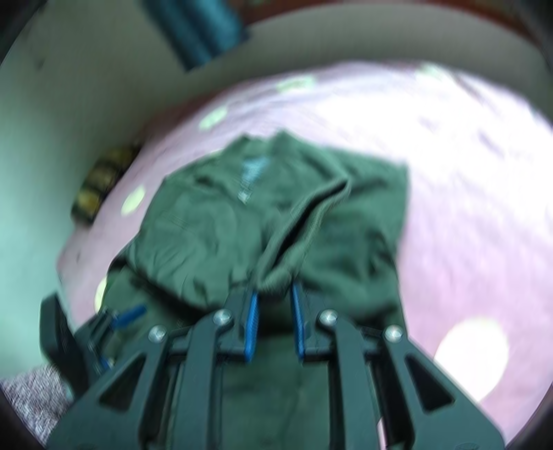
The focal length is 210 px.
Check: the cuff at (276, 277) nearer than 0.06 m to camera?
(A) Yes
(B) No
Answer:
B
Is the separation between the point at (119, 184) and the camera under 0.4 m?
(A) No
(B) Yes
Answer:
A
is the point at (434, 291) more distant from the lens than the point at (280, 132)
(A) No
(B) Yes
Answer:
A
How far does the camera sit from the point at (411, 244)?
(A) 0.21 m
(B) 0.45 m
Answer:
A
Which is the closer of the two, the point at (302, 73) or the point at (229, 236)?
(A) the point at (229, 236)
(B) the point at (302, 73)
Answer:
A
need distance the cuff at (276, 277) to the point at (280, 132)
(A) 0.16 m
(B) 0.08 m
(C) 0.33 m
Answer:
C
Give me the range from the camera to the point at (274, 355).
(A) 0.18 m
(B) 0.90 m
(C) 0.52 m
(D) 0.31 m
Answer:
A
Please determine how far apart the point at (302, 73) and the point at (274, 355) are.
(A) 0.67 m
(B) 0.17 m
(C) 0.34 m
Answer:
A
